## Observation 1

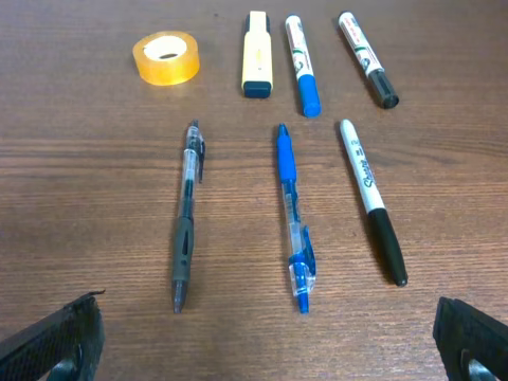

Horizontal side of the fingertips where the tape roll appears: left
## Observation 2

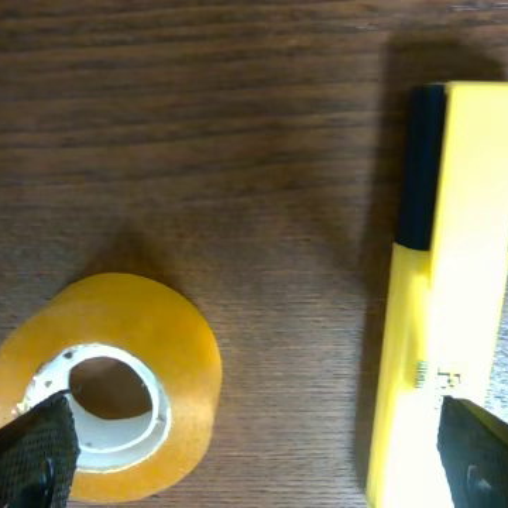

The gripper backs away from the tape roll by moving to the right.
